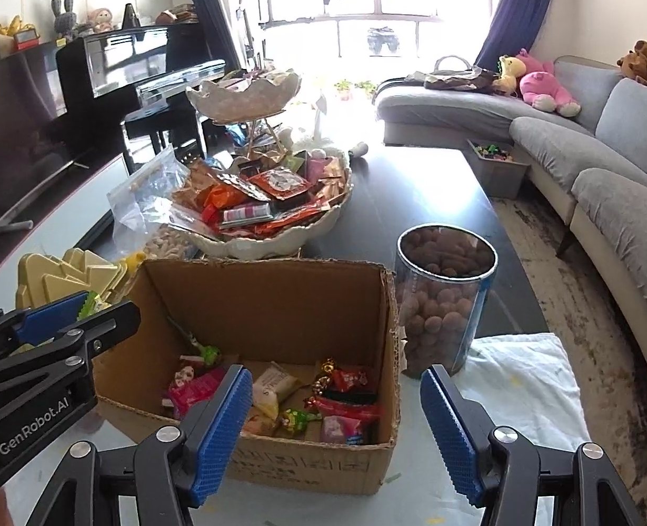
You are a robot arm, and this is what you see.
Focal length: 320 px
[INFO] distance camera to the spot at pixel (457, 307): 26.7 cm
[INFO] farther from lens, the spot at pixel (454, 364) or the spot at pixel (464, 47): the spot at pixel (464, 47)
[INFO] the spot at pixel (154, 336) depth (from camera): 29.3 cm
